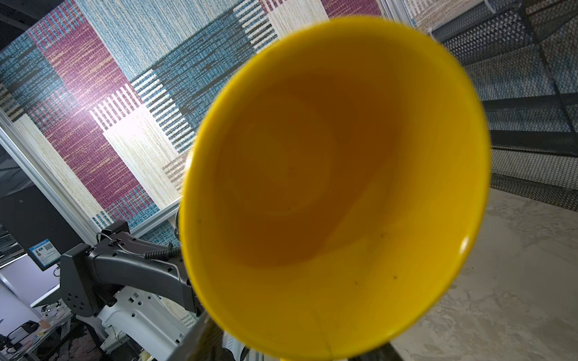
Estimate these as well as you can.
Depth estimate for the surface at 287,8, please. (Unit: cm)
The surface at 287,8 sits about 61.6 cm away.
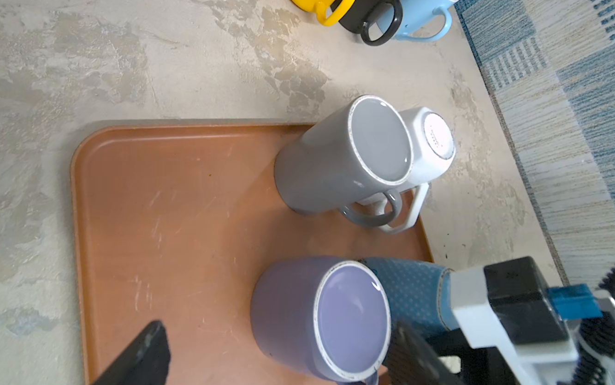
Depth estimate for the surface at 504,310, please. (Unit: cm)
The surface at 504,310 sits about 17.7 cm away.
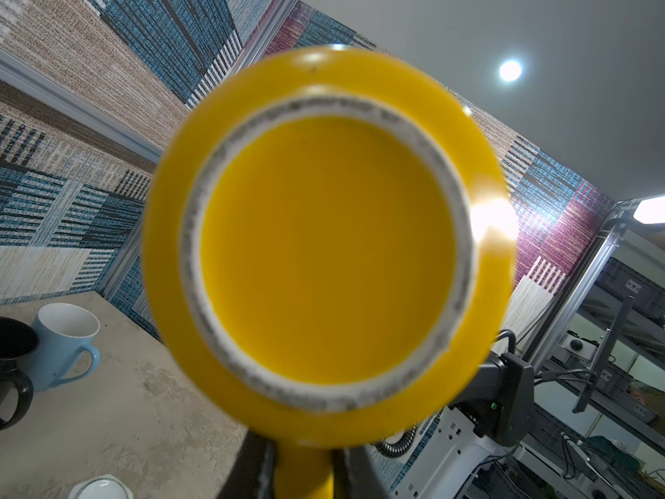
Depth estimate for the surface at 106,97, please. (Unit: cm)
The surface at 106,97 sits about 46.7 cm away.
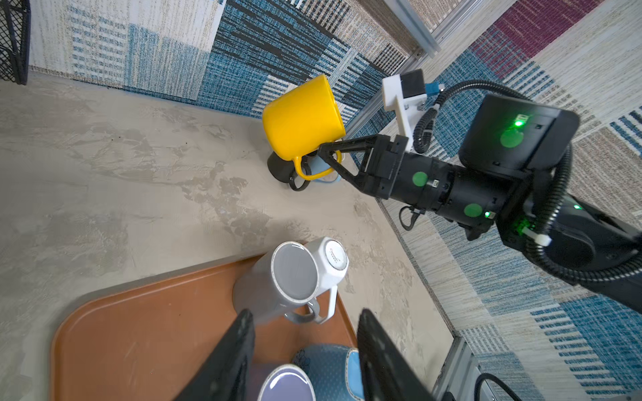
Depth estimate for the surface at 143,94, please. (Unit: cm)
The surface at 143,94 sits about 45.3 cm away.
